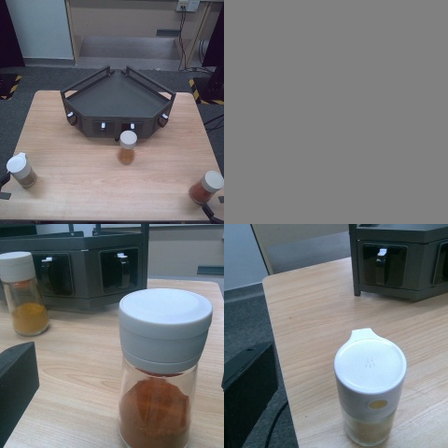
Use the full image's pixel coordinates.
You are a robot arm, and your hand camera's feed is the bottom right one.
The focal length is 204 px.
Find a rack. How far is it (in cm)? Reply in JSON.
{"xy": [431, 266], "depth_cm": 45.6}
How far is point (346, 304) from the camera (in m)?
0.541
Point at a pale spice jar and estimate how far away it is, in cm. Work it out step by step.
Location: (369, 385)
Edges: (336, 380), (400, 395)
Apparent size = √((400 − 336)² + (395 − 380)²) = 66 px
Physical size ≈ 6.7 cm
Distance from the camera = focal length × physical size ÷ apparent size = 204 × 6.7 ÷ 66 = 20.7 cm
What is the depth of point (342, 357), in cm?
21.9
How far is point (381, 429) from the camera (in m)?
0.244
